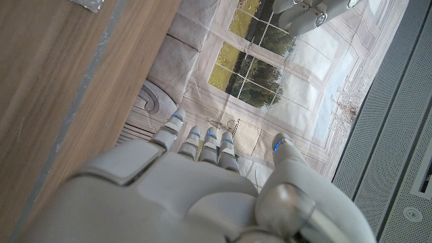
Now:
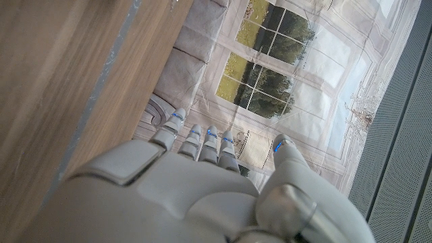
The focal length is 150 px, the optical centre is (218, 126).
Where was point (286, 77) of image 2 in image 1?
[276, 69]
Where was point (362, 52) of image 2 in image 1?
[349, 47]
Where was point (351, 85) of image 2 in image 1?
[337, 78]
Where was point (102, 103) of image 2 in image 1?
[96, 82]
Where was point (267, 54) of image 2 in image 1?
[259, 45]
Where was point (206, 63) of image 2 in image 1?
[199, 51]
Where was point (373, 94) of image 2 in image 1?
[358, 88]
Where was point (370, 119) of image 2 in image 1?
[354, 112]
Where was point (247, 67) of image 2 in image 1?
[239, 57]
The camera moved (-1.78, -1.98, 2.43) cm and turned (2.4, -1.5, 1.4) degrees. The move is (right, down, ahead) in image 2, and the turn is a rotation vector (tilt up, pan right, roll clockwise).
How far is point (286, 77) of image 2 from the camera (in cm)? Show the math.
Match in image 1: (276, 69)
Lens distortion: small
Corrected for the turn = (276, 69) rotated by (-2.4, 1.5, -1.4) degrees = (278, 74)
Disparity in x = 278 - 286 = -8 px, too small to triangulate
Depth by eye ≈ 53.5 cm
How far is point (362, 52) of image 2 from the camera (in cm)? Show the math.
Match in image 1: (349, 47)
Lens distortion: small, but non-square pixels can throw off triangulation
Depth by eye ≈ 58.2 cm
